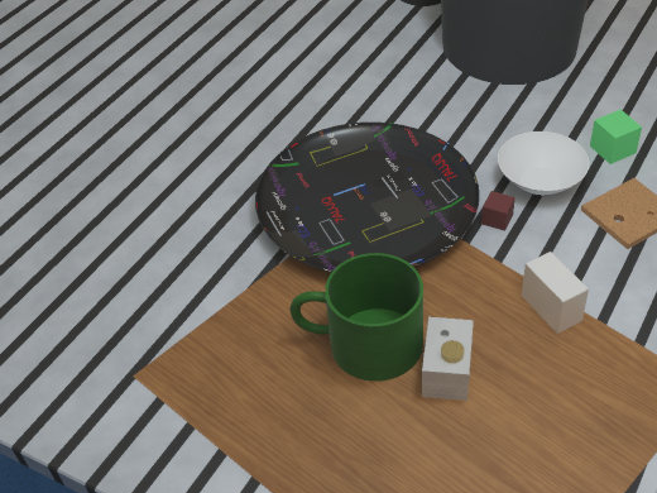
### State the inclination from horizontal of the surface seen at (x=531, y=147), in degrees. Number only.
48

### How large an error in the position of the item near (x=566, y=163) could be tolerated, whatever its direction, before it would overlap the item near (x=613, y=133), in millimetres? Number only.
38

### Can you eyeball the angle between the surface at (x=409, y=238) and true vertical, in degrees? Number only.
90

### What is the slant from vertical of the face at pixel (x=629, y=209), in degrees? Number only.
90

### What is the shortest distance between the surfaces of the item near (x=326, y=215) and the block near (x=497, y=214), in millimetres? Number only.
5

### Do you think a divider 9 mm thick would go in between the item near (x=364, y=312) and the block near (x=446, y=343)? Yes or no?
No.

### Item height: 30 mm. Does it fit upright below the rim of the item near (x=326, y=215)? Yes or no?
No.

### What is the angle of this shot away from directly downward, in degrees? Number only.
45

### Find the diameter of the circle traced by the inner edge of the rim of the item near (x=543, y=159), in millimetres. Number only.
102

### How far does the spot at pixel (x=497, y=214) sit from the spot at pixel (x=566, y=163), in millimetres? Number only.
128

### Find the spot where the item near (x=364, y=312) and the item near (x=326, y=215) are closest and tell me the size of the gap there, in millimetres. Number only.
29

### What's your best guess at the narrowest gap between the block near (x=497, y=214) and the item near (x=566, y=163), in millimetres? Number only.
15

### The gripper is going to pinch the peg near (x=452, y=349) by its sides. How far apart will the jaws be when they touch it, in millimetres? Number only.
22

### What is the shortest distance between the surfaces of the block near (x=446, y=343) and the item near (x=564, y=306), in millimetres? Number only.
82

